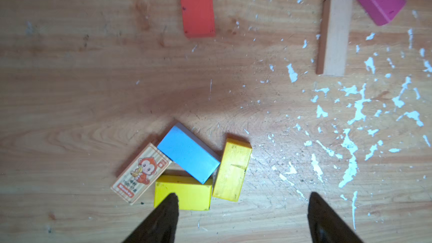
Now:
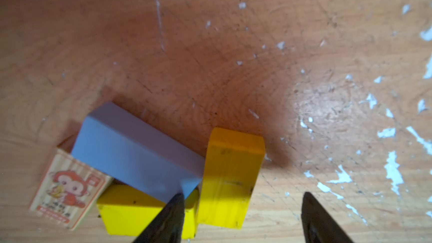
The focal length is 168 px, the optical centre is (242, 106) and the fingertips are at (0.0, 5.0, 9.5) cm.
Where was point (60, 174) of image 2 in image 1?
[144, 159]
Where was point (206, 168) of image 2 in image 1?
[223, 157]
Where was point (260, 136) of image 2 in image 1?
[249, 143]
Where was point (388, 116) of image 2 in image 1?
[307, 135]
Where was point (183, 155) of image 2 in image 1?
[210, 152]
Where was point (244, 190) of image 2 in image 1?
[241, 170]
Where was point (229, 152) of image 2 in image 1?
[235, 147]
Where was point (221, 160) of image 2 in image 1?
[231, 151]
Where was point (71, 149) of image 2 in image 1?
[157, 144]
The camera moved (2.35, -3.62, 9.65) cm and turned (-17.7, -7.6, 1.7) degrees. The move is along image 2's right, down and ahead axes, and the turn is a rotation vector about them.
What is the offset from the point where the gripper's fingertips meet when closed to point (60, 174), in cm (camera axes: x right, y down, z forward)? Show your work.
Same point in image 1: (144, 159)
Lens distortion: small
With the camera's turn undone = (144, 159) rotated by (17.7, 7.6, -1.7) degrees = (176, 106)
Parallax in x = 176 − 60 = 116 px
Pixels from centre = 176 − 242 = -66 px
Depth = (focal length × move right − pixels from centre × move ahead) / parallax = (168 × 2.35 − (-66) × 9.65) / 116 = (394.8 − (-636.9)) / 116 = 1031.7 / 116 = 8.9 cm
Right of the camera ≈ -9.7 cm
Down from the camera ≈ 3.4 cm
From the fingertips = (right, down, depth) − fingertips = (-9.7, 3.4, 8.9) − (0.0, 5.0, 9.5) = (-9.7, -1.6, -0.6) cm
Between the fingers? no
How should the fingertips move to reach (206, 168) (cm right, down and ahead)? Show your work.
Same point in image 1: (223, 157)
Lens distortion: small
With the camera's turn undone = (223, 157) rotated by (17.7, 7.6, -1.7) degrees = (247, 104)
Parallax in y = 104 − 168 = -64 px
Pixels from centre = 104 − 106 = -2 px
Depth = (focal length × move down − pixels from centre × move ahead) / parallax = (168 × (-3.62) − (-2) × 9.65) / (-64) = (-608.16 − (-19.3)) / (-64) = -588.86 / (-64) = 9.2 cm
Right of the camera ≈ -2.0 cm
Down from the camera ≈ 3.2 cm
From the fingertips = (right, down, depth) − fingertips = (-2.0, 3.2, 9.2) − (0.0, 5.0, 9.5) = (-2.0, -1.8, -0.3) cm
Between the fingers? no
